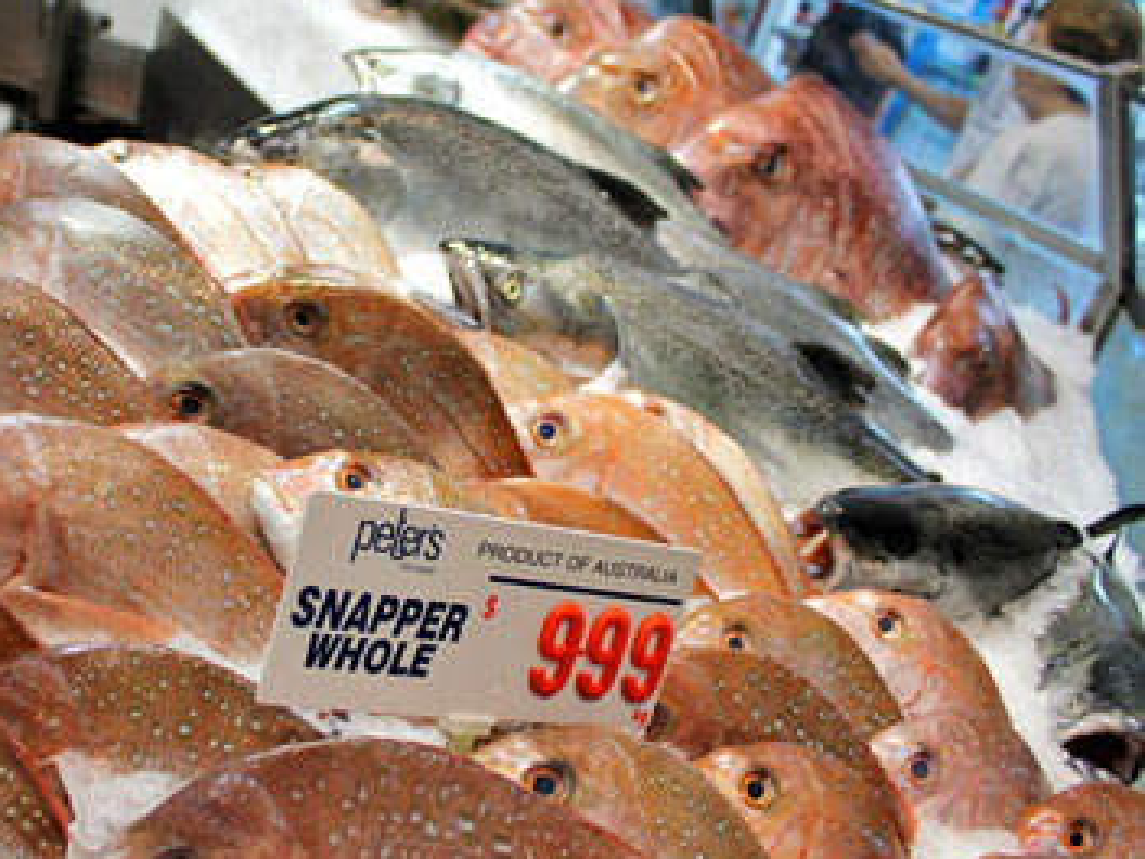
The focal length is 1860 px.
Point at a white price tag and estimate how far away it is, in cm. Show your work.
Position in the image: (473, 616)
Endpoints: (278, 610), (674, 626)
Span in pixels = √((674 - 278)² + (626 - 610)²) = 396 px
True span ≈ 22.4 cm
Distance = focal length · true span / span in pixels = 1860 · 22.4 / 396 = 105.2 cm
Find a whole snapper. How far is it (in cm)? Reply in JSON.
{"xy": [369, 837], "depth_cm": 96.3}
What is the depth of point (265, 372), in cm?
123.8
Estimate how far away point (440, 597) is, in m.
1.037
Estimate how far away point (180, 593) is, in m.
1.093
